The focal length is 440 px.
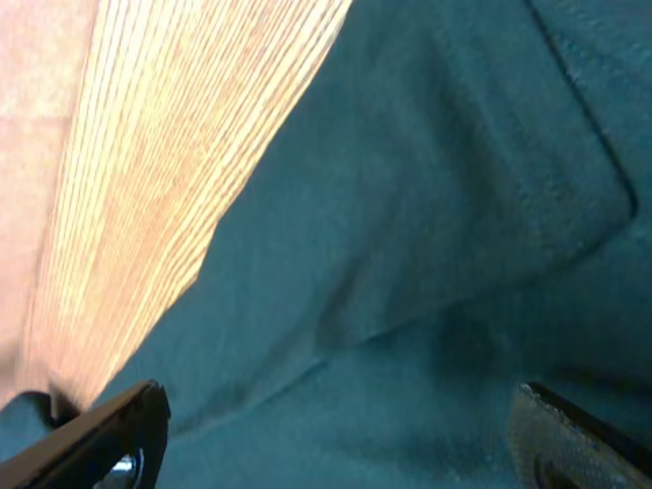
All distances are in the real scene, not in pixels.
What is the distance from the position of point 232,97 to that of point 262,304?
0.287 ft

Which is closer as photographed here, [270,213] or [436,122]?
[436,122]

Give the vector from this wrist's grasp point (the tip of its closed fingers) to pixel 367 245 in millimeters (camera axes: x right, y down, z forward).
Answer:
(12, -34, 52)

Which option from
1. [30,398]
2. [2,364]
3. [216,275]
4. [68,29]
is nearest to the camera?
[216,275]

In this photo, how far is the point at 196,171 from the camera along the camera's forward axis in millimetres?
209

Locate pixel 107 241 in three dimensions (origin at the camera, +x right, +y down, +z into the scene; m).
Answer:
(-0.141, -0.002, 0.288)

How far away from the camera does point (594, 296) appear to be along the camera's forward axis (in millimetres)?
105

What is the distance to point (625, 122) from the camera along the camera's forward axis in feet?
0.313

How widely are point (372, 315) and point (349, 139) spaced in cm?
5.9

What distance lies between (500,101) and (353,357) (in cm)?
9.9

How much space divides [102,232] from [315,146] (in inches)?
7.92

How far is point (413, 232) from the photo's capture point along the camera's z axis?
13.3 cm

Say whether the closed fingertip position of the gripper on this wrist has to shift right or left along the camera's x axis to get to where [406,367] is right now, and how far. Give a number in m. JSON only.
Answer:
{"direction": "right", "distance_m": 0.025}

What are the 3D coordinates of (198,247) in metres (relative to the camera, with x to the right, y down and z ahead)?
(-0.063, 0.002, 0.220)

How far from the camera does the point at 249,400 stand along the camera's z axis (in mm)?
206

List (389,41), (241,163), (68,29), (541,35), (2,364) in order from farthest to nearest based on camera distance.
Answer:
(2,364) > (68,29) > (241,163) > (389,41) > (541,35)

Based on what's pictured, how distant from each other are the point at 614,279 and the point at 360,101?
0.281 ft

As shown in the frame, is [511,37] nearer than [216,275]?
Yes

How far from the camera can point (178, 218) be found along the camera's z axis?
0.745 feet

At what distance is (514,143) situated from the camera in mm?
111

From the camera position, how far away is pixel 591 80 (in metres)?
0.098

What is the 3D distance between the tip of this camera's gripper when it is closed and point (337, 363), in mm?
73

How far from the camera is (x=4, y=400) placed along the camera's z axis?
1.937 feet

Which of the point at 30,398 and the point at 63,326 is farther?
the point at 30,398

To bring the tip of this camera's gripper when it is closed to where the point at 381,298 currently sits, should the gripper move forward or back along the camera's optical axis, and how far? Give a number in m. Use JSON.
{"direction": "forward", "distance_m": 0.051}

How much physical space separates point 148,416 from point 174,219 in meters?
0.157

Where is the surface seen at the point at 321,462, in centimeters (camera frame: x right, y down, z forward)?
(-0.2, 9.0, 18.2)
